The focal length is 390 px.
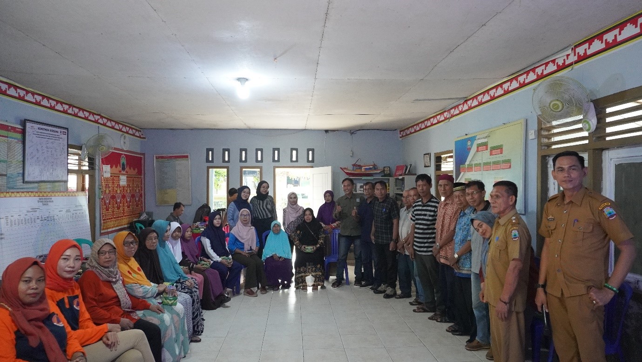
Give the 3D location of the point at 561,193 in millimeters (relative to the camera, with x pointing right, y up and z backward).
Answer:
(1603, -82, -2631)

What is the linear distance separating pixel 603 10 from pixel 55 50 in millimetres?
4304

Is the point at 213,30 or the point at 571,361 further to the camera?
the point at 213,30

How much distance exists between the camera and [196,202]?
8.27 metres

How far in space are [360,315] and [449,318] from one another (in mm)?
957

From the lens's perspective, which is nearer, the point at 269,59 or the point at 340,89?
the point at 269,59

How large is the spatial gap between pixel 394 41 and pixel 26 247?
12.4ft

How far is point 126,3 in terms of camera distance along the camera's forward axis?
2.57 metres

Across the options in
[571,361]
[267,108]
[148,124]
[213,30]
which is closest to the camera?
[571,361]

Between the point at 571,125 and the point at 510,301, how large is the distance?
169cm

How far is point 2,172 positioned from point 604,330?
5.67 metres

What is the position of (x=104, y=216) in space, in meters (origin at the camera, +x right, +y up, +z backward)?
(-3.59, -0.58, -6.56)

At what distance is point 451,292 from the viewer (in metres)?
4.01

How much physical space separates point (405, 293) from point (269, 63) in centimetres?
330

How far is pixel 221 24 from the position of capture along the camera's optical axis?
289 centimetres

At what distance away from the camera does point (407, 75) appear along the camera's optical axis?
4.30m

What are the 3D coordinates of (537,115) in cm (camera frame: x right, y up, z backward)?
(214, 64, -391)

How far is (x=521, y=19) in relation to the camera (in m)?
2.84

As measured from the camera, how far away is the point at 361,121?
7.48 meters

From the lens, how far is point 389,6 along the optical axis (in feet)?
8.63

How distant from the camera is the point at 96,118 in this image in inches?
250

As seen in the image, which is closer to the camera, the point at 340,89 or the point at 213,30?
the point at 213,30

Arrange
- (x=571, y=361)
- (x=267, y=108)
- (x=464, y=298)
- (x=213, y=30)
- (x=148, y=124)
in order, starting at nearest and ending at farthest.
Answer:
(x=571, y=361) < (x=213, y=30) < (x=464, y=298) < (x=267, y=108) < (x=148, y=124)
